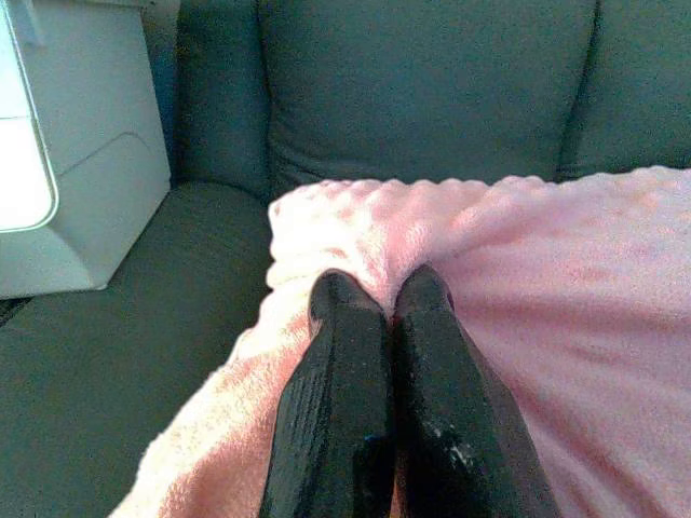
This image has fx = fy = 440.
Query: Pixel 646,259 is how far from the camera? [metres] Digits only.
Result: 0.120
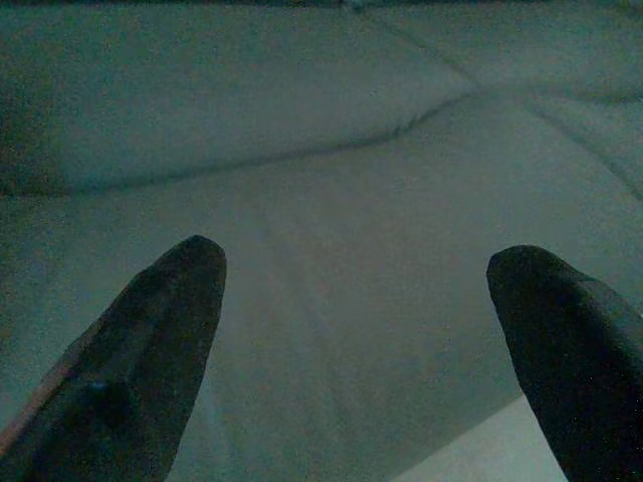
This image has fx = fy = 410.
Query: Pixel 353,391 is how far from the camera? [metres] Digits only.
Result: 0.226
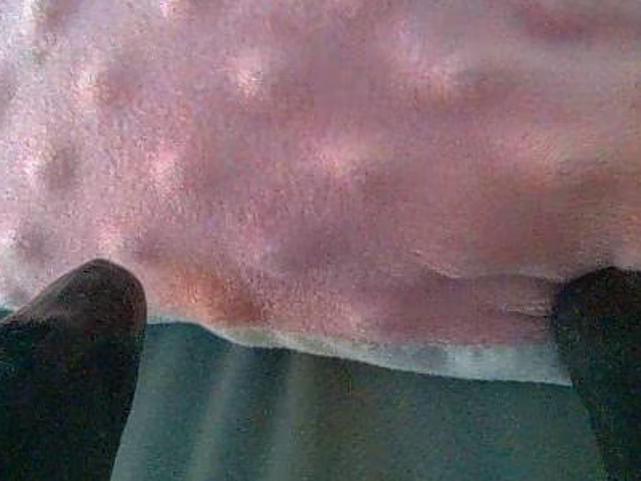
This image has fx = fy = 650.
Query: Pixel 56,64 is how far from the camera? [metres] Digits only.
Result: 0.107
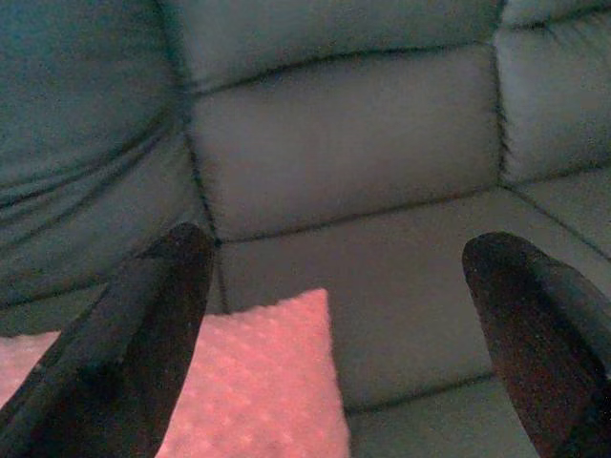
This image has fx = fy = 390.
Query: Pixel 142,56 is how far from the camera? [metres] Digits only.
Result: 0.507
